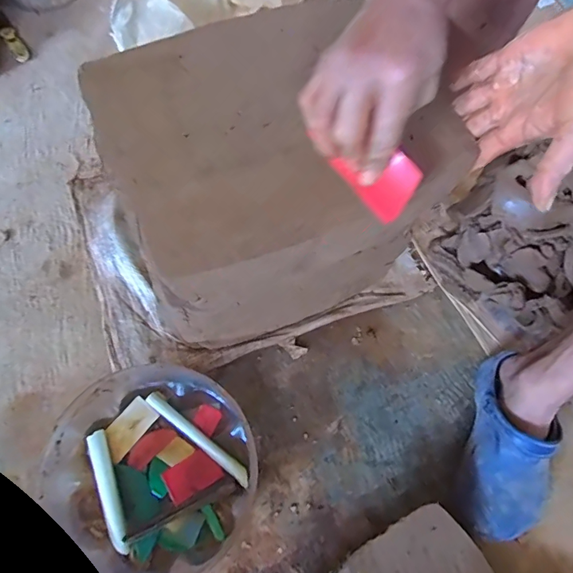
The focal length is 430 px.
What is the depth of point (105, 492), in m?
0.545
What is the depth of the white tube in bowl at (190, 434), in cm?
58.8
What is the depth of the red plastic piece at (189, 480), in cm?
56.4
